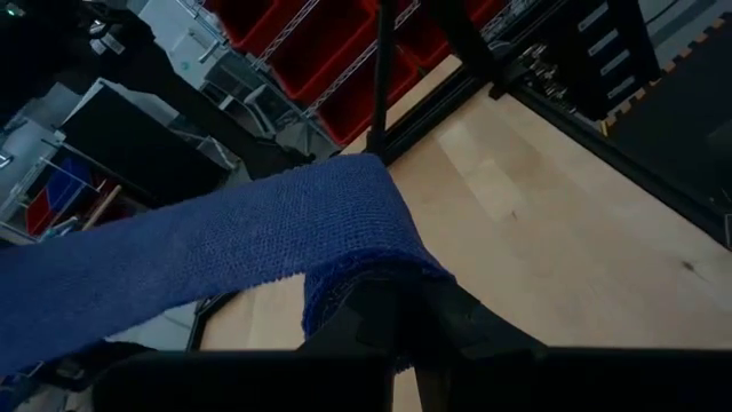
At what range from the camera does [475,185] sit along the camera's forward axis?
0.458m

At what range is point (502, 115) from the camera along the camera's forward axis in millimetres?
502

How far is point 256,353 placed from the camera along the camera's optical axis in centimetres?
3.5

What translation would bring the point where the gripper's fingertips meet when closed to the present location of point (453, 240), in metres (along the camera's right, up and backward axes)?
(0.089, -0.017, -0.322)

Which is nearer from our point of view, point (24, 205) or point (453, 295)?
point (453, 295)

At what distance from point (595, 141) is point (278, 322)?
0.497m

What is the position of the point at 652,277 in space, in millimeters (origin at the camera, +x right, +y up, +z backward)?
(211, -51, -272)

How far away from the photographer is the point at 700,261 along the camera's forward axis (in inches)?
10.17

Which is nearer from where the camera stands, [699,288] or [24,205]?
[699,288]

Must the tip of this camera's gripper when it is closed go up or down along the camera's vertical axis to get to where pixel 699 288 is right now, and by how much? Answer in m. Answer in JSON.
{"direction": "down", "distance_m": 0.035}

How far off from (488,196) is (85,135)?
188.16 inches

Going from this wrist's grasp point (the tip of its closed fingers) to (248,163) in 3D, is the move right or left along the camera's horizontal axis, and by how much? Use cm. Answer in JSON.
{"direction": "left", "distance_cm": 19.5}

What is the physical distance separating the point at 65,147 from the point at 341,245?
510.9 cm

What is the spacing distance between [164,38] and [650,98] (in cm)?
461.3

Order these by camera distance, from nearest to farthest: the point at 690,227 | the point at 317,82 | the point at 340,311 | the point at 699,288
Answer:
the point at 340,311 → the point at 699,288 → the point at 690,227 → the point at 317,82

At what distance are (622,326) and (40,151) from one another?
5715 mm

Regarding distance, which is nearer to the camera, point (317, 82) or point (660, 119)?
point (660, 119)

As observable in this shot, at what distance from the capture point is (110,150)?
401.3 cm

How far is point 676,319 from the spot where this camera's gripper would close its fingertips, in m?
0.250

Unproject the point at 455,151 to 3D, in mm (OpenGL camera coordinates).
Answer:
(124, 82, -527)

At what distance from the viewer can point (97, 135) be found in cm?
397.6

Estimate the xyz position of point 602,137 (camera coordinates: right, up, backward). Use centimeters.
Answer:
(23.7, 7.3, -37.2)

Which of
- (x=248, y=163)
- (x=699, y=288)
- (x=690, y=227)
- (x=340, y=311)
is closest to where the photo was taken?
(x=340, y=311)

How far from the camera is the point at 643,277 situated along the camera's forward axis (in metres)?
0.277

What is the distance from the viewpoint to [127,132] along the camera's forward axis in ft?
13.508

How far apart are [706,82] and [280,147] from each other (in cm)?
137.2

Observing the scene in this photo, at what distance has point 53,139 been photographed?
4.093 m
